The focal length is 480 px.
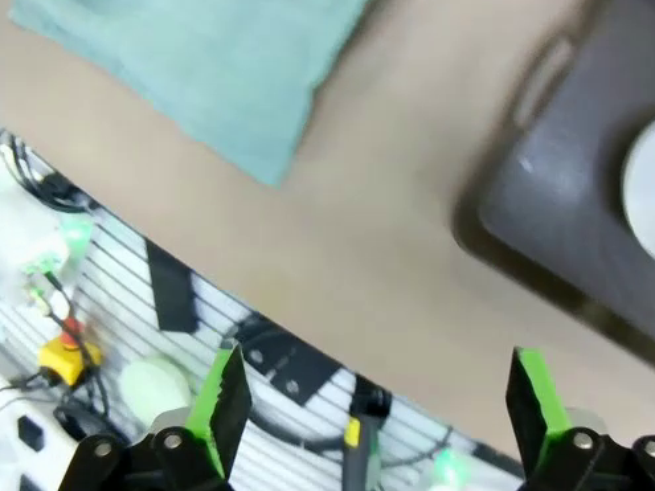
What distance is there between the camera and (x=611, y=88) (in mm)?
313

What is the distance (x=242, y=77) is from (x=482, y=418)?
14.72 inches

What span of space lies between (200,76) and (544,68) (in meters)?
0.278

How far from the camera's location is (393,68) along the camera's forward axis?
35.6 cm

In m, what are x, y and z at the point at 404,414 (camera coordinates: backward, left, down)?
(-0.606, -0.099, 0.226)

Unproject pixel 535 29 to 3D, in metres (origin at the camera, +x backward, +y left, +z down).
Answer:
(-0.320, -0.158, -0.168)

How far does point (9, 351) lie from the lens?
77.2 centimetres

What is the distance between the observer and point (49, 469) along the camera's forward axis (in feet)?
2.491

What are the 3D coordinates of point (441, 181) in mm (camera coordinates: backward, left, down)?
(-370, -90, -50)

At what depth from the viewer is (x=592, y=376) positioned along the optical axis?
38.1 cm

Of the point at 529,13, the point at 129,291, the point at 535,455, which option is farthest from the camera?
the point at 129,291

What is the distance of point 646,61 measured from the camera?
299 mm

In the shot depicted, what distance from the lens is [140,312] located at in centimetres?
66.0

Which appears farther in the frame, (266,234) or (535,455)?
(266,234)

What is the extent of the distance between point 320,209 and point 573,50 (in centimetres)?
24.3

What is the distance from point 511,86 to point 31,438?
0.931 m

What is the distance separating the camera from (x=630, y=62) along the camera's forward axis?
303mm

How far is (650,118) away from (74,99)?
1.761 ft

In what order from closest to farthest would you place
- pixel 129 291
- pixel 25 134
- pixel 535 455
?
1. pixel 535 455
2. pixel 25 134
3. pixel 129 291

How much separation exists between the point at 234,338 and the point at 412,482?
0.325 metres

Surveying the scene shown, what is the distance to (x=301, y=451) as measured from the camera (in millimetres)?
662

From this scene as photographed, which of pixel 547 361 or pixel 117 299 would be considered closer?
pixel 547 361
